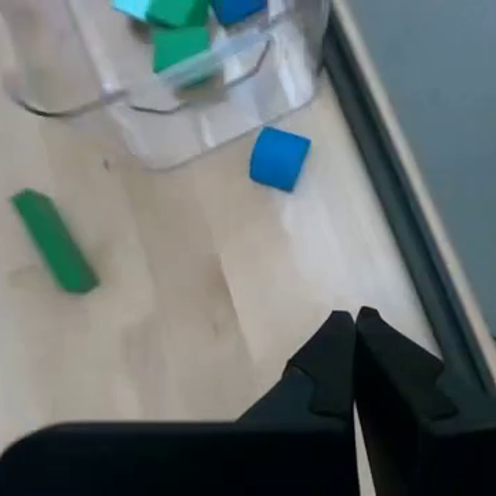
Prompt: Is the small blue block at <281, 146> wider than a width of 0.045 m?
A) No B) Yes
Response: A)

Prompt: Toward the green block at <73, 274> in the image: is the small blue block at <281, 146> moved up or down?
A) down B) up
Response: A)

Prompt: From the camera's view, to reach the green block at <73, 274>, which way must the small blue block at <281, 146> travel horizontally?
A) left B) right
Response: A)

